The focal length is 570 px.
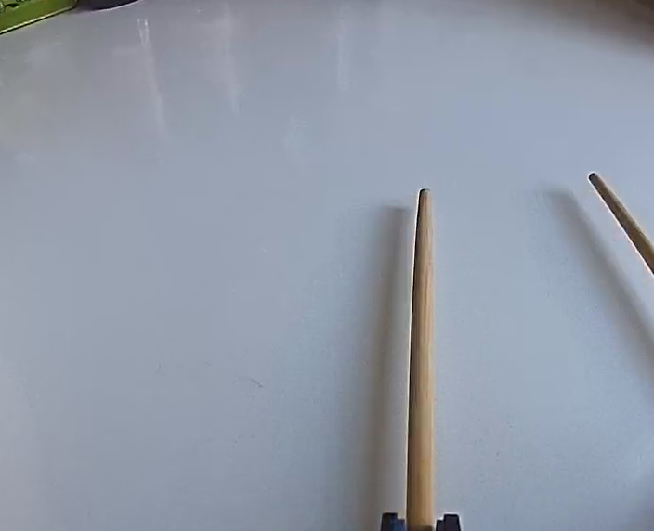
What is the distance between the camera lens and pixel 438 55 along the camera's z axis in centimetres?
31.2

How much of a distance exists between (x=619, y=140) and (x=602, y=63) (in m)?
0.10

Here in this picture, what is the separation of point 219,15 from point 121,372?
0.958 feet

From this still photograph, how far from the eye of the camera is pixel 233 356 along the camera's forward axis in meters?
0.17

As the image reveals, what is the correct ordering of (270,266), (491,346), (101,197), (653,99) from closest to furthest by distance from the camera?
(491,346)
(270,266)
(101,197)
(653,99)

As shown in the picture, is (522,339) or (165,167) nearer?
(522,339)

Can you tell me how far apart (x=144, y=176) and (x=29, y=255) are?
58 mm

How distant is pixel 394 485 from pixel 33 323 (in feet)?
0.44

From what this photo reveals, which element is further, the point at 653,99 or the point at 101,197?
the point at 653,99

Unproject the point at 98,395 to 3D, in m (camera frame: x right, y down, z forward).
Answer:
(-0.070, 0.035, 0.158)

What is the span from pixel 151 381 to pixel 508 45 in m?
0.29

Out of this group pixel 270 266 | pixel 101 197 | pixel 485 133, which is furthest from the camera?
pixel 485 133

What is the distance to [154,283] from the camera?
188 millimetres

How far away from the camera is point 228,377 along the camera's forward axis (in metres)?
0.16

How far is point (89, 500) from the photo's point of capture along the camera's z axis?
135 millimetres

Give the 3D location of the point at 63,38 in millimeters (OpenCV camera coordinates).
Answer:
(-200, -178, 374)

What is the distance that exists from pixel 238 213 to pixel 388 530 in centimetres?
13.8

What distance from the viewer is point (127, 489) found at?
0.14 metres

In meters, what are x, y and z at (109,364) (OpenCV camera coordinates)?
(-0.068, 0.027, 0.166)

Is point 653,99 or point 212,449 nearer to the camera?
point 212,449

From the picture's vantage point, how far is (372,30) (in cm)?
33.8

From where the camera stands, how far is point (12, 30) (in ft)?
1.36

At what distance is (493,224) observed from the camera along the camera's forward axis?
0.674 ft
